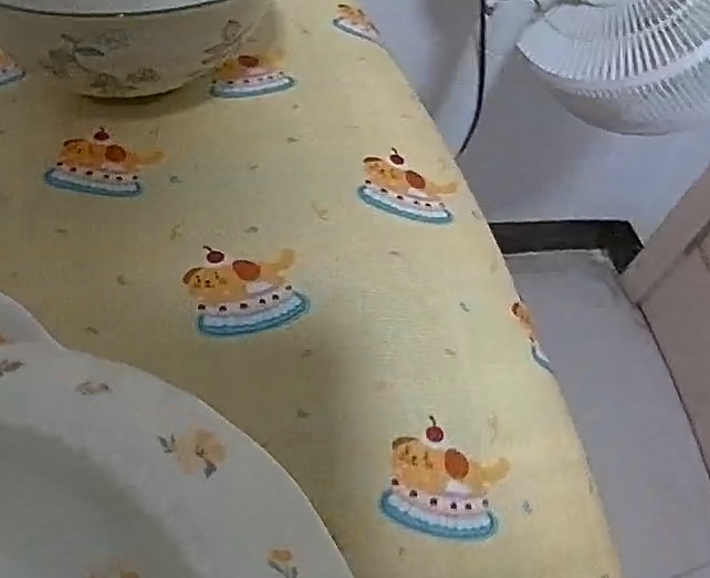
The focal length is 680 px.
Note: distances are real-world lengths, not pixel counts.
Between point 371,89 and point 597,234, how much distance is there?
107.6 cm

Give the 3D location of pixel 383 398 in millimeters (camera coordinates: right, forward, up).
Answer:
(9, 208, -33)

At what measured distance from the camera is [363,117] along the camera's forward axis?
281mm

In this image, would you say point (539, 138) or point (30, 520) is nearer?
point (30, 520)

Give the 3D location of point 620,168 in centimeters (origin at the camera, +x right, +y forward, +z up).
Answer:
(46.0, 110.3, 22.2)

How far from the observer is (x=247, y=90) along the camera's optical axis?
0.276m

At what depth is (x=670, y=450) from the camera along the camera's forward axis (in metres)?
1.108

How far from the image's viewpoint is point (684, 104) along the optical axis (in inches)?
18.67

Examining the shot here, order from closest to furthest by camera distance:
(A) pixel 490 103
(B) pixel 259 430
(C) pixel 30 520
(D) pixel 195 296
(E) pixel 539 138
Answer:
(C) pixel 30 520
(B) pixel 259 430
(D) pixel 195 296
(A) pixel 490 103
(E) pixel 539 138

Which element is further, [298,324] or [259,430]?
[298,324]

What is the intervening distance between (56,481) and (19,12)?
0.145m

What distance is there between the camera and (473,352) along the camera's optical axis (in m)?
0.226

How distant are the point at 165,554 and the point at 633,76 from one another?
0.497 m

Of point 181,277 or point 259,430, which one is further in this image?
point 181,277

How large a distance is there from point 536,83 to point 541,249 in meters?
0.437

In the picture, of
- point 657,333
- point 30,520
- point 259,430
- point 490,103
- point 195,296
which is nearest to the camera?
point 30,520

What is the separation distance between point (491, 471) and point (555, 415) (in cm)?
3.4

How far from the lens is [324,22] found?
12.55 inches

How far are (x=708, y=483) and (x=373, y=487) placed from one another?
1144mm

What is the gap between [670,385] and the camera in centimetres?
118.6

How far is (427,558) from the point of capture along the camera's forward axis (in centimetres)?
18.3

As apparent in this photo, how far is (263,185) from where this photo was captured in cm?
24.6

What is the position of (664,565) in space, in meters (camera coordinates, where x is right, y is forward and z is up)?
(0.536, 0.987, -0.410)
